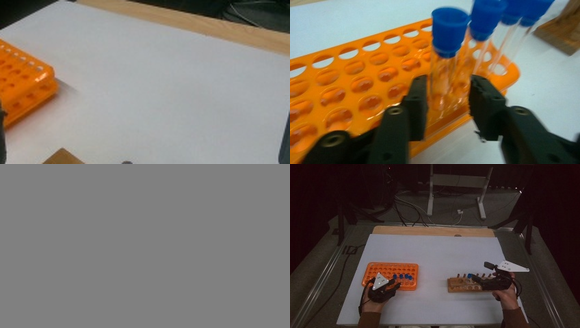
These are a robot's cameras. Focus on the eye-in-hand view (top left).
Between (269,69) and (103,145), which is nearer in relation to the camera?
(103,145)

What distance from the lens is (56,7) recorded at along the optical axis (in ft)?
2.17

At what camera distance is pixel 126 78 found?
409 millimetres

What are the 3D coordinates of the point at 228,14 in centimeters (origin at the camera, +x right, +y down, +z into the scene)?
(52.7, -42.9, 190.4)

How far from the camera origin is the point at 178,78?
0.40 meters

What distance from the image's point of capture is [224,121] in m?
0.33

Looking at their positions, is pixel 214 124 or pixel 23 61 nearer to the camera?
pixel 214 124

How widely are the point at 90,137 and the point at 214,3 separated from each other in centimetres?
164.2

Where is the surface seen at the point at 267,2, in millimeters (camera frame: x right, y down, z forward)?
(799, -527, 1986)

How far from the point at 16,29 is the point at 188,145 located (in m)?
0.46

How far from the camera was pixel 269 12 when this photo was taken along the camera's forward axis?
1.88 meters

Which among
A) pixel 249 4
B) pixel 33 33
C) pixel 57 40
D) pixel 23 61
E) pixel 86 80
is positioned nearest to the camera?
pixel 23 61

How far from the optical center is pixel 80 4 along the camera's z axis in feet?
2.15

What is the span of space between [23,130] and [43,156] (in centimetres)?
5.7

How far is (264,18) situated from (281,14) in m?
0.11

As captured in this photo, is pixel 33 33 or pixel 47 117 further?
pixel 33 33

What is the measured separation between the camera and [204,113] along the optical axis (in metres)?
0.34

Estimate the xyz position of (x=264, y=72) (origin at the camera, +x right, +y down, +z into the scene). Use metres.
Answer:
(0.156, -0.012, 0.393)

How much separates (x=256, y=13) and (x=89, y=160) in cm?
182.3

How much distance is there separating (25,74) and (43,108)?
0.170 feet

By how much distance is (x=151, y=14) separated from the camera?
2.008 ft

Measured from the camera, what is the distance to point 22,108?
13.61 inches

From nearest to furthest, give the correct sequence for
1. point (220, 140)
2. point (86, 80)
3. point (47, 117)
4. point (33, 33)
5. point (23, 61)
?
point (220, 140), point (47, 117), point (23, 61), point (86, 80), point (33, 33)
